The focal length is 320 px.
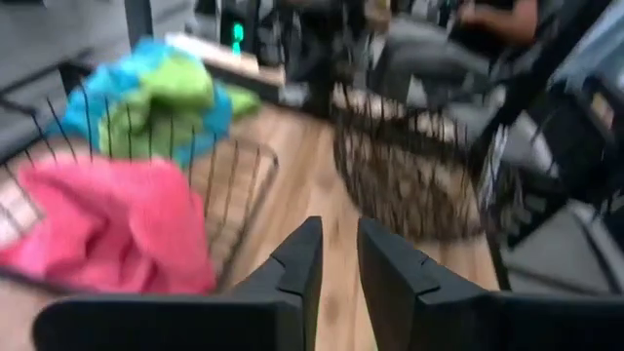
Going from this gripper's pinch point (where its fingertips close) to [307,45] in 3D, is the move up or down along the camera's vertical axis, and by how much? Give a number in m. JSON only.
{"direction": "up", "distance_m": 0.208}

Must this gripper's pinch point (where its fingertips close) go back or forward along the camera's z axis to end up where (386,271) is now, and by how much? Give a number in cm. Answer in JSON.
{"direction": "back", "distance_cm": 3.6}

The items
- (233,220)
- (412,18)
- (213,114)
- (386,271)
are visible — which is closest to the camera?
(386,271)

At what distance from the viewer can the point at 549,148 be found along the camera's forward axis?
732 mm

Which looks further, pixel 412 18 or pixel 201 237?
pixel 412 18

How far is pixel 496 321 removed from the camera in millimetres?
38

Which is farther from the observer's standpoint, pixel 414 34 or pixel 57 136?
pixel 414 34

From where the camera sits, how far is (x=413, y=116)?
64.9 centimetres

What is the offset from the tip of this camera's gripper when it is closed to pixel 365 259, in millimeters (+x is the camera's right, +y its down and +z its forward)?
(4, 4, -20)

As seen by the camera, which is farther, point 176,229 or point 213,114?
point 213,114

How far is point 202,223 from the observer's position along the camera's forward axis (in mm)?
390

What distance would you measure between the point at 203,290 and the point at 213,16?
356.0 centimetres

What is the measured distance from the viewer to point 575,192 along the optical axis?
0.666m

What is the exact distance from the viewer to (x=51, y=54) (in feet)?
7.031

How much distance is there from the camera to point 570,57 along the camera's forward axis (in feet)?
1.734

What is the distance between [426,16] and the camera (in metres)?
1.704

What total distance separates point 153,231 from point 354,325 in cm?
26.1

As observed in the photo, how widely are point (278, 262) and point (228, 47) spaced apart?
8.010 feet

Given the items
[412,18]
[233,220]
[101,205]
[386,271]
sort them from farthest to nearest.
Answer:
[412,18] → [233,220] → [101,205] → [386,271]

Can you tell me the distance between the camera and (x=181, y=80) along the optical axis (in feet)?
1.861

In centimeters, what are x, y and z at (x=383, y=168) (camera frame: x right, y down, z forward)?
(12.8, -1.8, 58.2)

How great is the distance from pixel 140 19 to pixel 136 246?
1649 mm

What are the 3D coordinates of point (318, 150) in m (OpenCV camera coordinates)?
(0.008, -0.054, 0.619)

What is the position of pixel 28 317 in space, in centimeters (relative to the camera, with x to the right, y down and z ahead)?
(-28.6, 14.0, 31.4)

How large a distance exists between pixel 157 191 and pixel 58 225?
0.097 metres

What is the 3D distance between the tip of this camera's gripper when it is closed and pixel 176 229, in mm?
282

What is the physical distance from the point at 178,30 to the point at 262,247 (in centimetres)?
309.5
